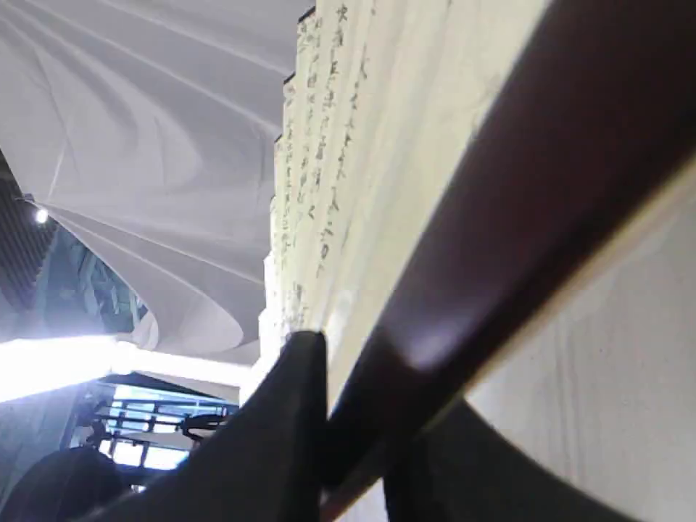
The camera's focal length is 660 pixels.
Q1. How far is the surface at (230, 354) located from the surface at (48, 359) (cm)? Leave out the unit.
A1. 246

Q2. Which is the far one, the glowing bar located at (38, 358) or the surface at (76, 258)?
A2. surface at (76, 258)

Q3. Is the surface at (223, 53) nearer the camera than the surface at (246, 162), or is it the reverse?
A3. surface at (223, 53)

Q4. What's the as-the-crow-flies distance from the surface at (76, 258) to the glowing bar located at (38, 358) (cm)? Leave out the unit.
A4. 575

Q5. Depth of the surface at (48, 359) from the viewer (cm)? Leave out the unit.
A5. 50

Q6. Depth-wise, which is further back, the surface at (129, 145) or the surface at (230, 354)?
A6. surface at (230, 354)

